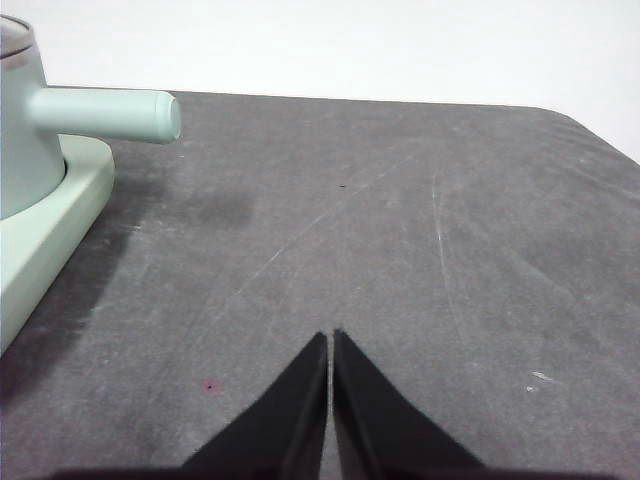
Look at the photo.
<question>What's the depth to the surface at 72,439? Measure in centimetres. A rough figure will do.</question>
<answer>22 cm</answer>
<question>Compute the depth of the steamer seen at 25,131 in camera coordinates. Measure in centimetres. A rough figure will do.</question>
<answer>27 cm</answer>
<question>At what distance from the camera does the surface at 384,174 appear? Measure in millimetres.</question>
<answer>487 mm</answer>
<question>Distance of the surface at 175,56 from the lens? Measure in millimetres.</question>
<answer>650 mm</answer>
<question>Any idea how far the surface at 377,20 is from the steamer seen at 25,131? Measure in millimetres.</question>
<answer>512 mm</answer>
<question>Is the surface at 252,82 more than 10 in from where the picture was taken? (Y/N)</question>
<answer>Y</answer>
